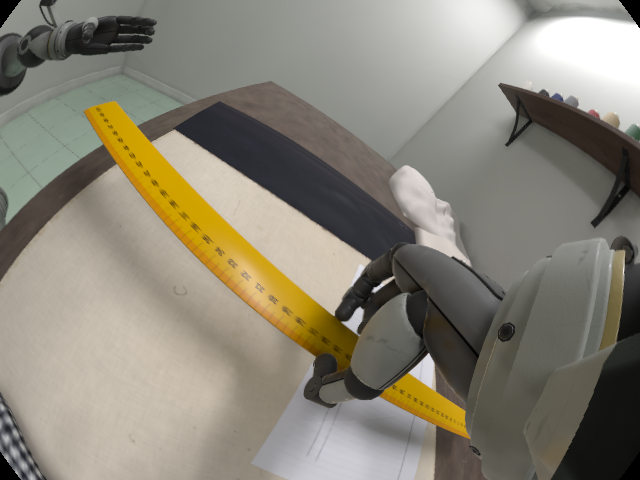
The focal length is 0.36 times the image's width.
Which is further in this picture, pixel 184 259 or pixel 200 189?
pixel 200 189

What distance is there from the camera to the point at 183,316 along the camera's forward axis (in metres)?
0.14

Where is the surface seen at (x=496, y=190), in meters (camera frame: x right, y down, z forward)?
(0.691, -0.194, 0.706)

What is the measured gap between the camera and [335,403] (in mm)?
91

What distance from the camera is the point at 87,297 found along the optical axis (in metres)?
0.09

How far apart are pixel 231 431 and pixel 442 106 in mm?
1980

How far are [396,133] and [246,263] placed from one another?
1832 mm

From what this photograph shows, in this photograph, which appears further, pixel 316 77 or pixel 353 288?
pixel 316 77

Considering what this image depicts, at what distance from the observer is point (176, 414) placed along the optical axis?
0.302 feet

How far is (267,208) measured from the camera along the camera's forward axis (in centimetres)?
25.1

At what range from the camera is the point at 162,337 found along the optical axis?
11.7 centimetres

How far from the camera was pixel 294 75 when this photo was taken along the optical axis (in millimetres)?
1407

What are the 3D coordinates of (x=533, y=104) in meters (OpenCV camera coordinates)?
(0.801, -0.508, 0.490)

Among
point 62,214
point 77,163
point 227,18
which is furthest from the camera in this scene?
point 227,18

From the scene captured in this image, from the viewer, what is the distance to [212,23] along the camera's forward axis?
1.09m

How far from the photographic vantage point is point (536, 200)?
52.2 cm

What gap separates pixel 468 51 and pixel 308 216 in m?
1.91

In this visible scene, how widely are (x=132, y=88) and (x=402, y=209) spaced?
2.43 m

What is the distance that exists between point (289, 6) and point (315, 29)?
280 mm

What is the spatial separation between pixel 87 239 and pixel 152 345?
0.10 m

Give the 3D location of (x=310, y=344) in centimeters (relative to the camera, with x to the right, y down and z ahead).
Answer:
(-0.5, 6.0, 12.3)

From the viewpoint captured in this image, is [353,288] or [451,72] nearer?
[353,288]

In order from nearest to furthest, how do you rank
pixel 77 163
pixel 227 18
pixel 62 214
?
pixel 62 214 < pixel 77 163 < pixel 227 18
